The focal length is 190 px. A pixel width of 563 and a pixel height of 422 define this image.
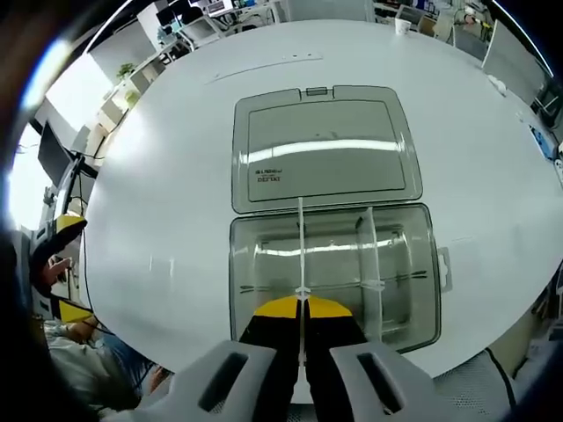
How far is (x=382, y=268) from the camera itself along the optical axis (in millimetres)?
155

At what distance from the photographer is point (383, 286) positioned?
148 millimetres

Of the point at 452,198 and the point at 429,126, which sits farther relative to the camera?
the point at 429,126

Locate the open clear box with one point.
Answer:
(422, 264)

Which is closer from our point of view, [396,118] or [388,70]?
[396,118]

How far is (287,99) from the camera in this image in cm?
15.4

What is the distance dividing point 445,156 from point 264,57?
0.464 meters

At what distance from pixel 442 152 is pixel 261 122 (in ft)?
0.787

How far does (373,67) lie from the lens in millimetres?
278

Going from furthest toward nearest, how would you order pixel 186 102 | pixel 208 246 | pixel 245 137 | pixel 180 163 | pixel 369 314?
pixel 186 102 → pixel 180 163 → pixel 208 246 → pixel 245 137 → pixel 369 314

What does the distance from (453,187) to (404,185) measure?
4.48 inches

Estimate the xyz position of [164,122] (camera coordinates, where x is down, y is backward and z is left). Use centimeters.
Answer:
(-21.0, -31.2, 29.9)

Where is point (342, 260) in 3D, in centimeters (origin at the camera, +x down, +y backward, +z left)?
(4.3, -16.3, -4.4)

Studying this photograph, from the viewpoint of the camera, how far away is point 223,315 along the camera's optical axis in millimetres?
163

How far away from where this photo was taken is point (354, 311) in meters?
0.144

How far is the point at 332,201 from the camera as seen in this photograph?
0.144 metres

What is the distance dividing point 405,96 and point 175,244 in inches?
16.80

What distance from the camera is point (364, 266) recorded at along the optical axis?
0.149m
